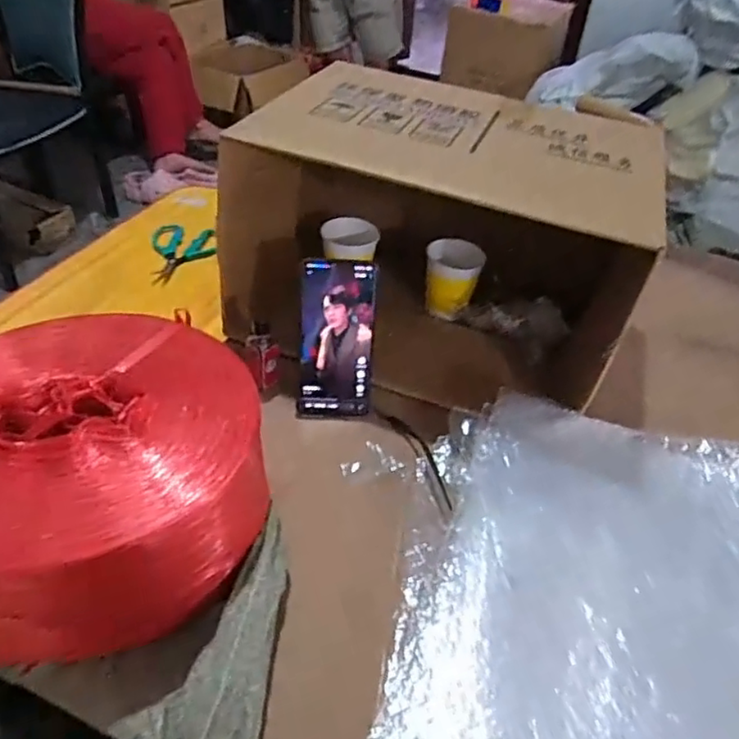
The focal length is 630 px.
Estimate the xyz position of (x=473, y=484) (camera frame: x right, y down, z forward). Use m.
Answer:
(0.096, 0.106, 0.575)

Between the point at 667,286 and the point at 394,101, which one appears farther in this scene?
the point at 667,286

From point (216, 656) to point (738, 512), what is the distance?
481mm

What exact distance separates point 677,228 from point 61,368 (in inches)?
87.16

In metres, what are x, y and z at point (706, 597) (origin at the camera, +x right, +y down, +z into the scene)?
(0.283, 0.192, 0.525)

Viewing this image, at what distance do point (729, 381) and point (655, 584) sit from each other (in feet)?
1.276

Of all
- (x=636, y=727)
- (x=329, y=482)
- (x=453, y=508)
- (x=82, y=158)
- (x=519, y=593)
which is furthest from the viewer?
(x=82, y=158)

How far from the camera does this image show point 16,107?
201.7 cm

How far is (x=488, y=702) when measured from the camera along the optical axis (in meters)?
0.436

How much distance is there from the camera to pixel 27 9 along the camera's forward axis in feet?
6.611

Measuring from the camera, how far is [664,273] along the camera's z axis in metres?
0.869

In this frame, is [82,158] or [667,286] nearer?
[667,286]

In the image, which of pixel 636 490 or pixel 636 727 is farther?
pixel 636 490

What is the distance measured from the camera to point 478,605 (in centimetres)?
48.9

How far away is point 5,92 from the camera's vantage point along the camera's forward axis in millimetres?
1987

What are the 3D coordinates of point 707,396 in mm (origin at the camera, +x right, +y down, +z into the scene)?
(435, 34, 804)

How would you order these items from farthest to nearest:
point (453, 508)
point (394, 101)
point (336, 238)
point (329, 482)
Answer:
1. point (336, 238)
2. point (394, 101)
3. point (329, 482)
4. point (453, 508)

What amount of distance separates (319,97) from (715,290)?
2.019 feet

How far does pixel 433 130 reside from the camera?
2.082 feet

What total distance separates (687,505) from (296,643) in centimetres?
39.2

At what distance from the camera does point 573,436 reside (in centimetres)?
62.5

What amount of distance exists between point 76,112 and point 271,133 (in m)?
1.942

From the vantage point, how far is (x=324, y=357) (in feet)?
2.105
